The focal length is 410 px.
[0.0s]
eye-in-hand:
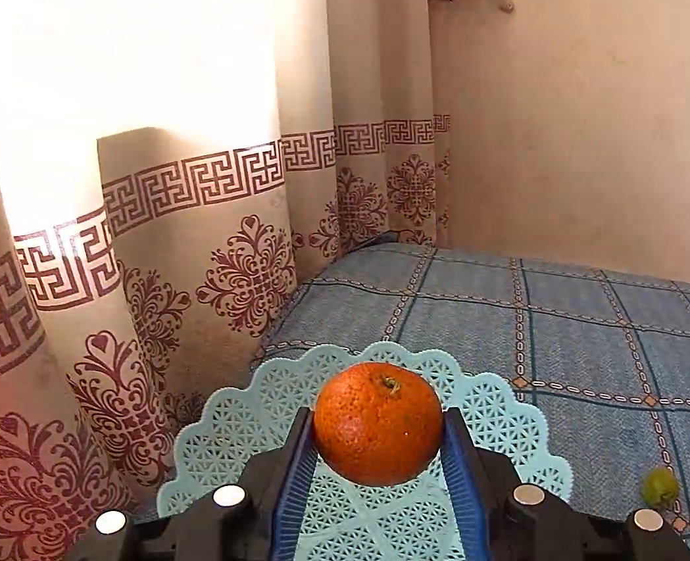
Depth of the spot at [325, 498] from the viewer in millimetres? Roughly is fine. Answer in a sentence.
I'd say 228 mm.
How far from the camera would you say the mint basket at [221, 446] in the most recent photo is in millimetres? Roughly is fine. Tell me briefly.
Roughly 229 mm.
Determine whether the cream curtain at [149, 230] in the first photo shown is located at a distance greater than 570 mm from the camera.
No
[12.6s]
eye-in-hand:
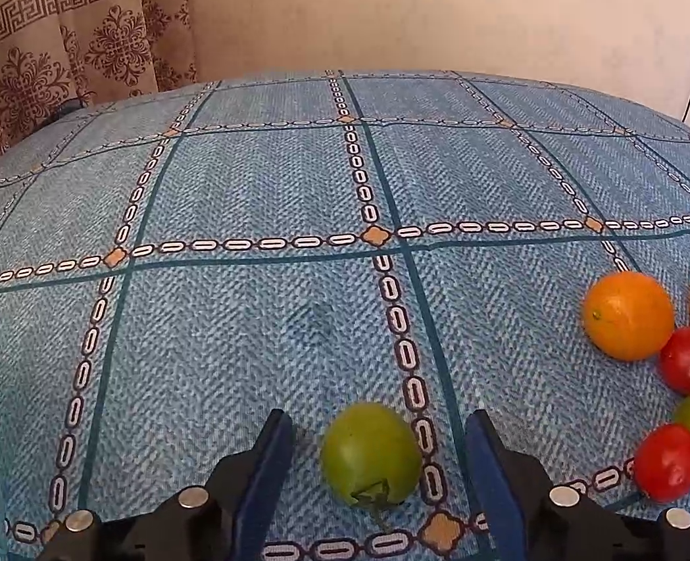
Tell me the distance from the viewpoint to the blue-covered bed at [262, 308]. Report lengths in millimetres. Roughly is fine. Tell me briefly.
Looks like 158 mm.
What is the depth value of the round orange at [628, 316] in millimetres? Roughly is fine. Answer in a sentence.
That's 125 mm.
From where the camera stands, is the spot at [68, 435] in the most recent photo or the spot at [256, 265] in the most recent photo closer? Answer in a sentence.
The spot at [68, 435] in the most recent photo sits closer.
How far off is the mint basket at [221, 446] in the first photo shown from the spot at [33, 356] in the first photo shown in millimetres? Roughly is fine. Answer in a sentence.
The distance is about 128 mm.
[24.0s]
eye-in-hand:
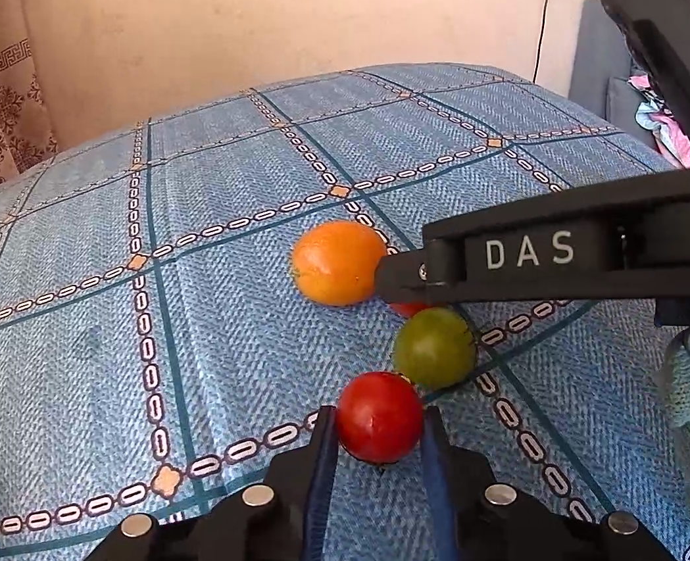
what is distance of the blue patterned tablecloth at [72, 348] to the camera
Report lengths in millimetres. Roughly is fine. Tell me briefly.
Depth: 167 mm.
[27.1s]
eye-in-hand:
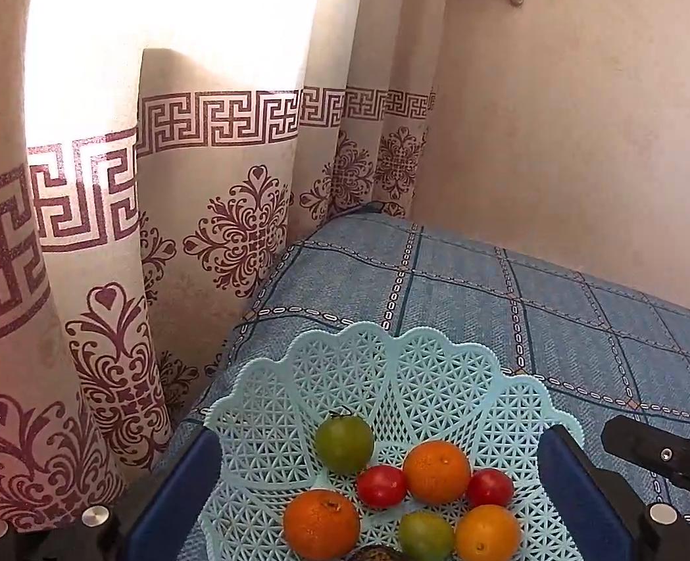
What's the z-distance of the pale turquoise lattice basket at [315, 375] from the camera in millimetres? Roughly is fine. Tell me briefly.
About 250 mm.
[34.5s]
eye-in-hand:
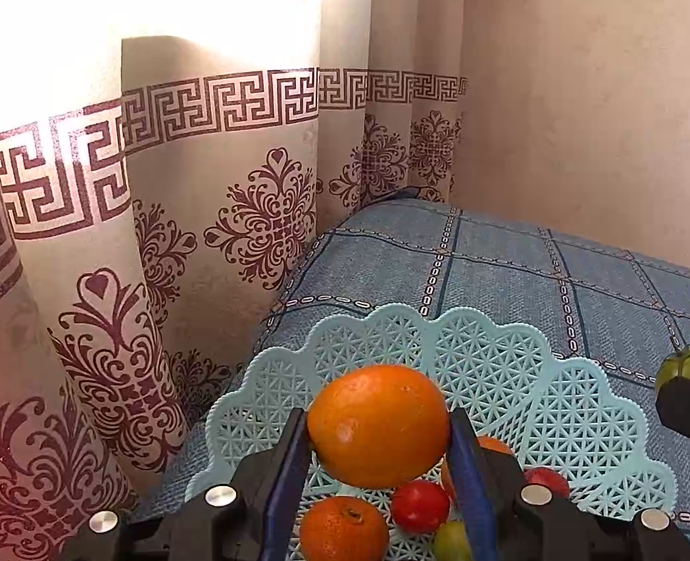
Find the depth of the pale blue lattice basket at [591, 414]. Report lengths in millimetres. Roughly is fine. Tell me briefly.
185 mm or so.
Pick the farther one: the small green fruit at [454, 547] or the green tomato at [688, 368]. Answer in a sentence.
The farther one is the small green fruit.
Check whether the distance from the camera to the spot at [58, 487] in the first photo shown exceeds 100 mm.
Yes
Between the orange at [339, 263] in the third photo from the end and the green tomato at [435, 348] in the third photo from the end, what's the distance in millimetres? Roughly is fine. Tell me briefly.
Close to 53 mm.
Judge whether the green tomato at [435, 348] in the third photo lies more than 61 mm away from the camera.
Yes
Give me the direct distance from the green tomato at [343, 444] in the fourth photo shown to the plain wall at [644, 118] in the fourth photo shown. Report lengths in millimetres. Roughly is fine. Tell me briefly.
1211 mm or so.
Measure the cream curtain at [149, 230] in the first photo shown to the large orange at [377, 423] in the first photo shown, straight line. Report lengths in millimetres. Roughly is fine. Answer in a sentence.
The distance is about 341 mm.
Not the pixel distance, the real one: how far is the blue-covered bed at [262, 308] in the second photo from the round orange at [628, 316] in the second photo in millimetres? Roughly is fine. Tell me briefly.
Roughly 143 mm in a straight line.
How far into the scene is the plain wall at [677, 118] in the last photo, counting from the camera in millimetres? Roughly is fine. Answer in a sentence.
Its depth is about 768 mm.
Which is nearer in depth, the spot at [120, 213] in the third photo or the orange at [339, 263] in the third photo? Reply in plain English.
The orange at [339, 263] in the third photo, by the look of it.
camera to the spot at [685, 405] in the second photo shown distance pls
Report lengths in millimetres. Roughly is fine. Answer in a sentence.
That's 106 mm.
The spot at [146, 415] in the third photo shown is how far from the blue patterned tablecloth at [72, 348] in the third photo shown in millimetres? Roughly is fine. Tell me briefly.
Estimated: 64 mm.
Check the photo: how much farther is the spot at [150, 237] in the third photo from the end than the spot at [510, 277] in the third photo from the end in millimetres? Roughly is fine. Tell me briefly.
About 149 mm further away.
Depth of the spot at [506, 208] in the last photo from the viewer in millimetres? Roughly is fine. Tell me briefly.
Estimated at 1103 mm.
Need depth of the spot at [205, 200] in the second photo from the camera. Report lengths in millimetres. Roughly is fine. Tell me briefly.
Estimated at 205 mm.
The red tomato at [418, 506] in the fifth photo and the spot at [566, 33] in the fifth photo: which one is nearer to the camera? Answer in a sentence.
The closer one is the red tomato at [418, 506] in the fifth photo.
